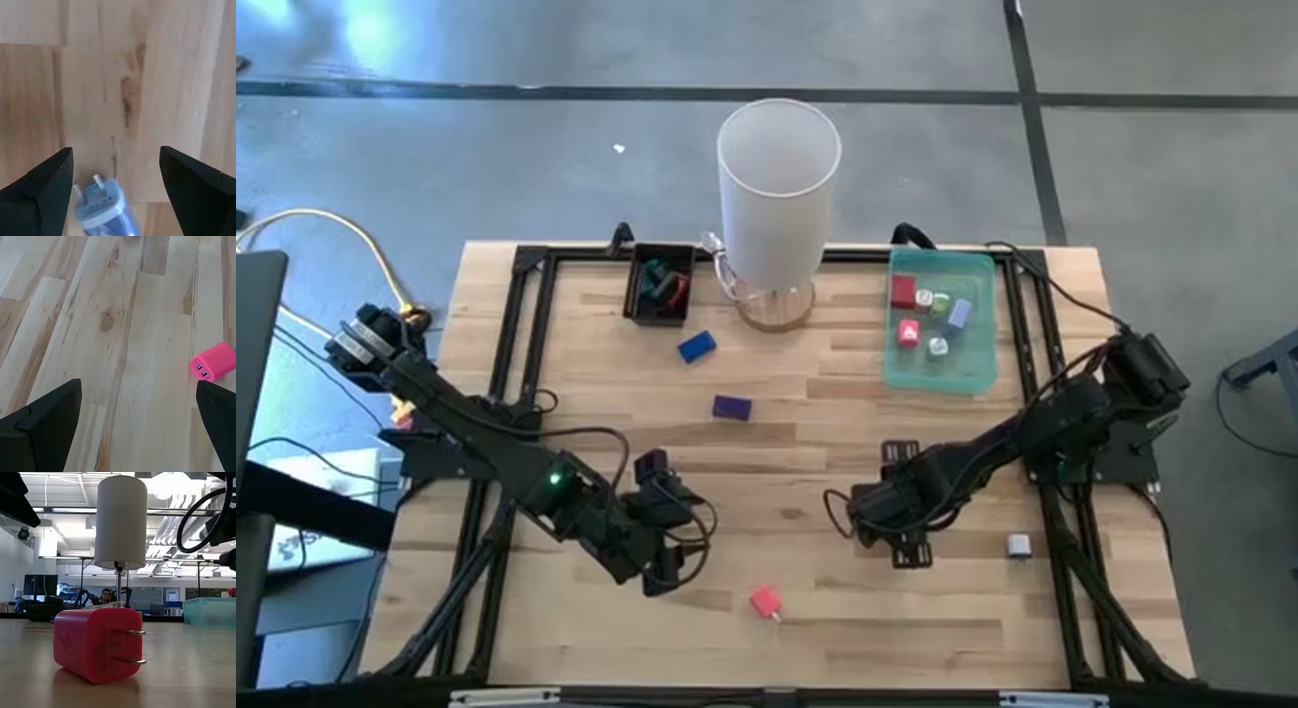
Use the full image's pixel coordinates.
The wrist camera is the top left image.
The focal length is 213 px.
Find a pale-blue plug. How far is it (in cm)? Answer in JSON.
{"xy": [103, 209], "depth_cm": 11.3}
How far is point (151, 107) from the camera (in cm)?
12.9
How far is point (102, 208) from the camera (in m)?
0.114
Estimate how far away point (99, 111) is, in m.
0.127
